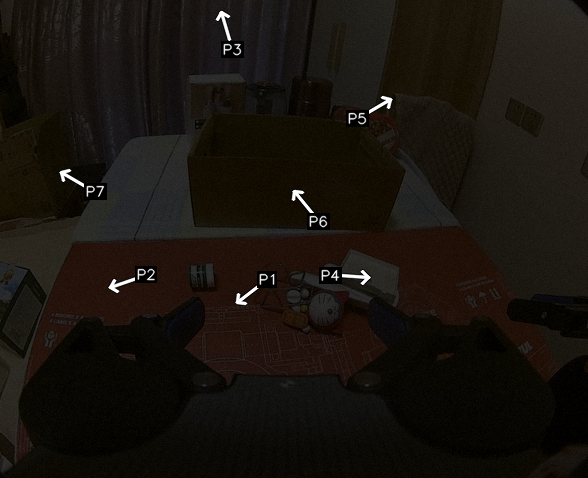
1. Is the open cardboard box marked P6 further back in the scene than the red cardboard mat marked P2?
Yes.
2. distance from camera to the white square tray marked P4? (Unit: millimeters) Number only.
378
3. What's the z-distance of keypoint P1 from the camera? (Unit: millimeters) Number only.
340
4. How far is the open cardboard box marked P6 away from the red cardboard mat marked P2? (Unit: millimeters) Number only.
305
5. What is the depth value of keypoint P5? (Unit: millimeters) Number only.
756
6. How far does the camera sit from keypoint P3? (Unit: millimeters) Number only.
1059
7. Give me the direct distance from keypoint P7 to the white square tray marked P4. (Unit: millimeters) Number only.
1276
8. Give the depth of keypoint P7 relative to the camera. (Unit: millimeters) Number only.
889
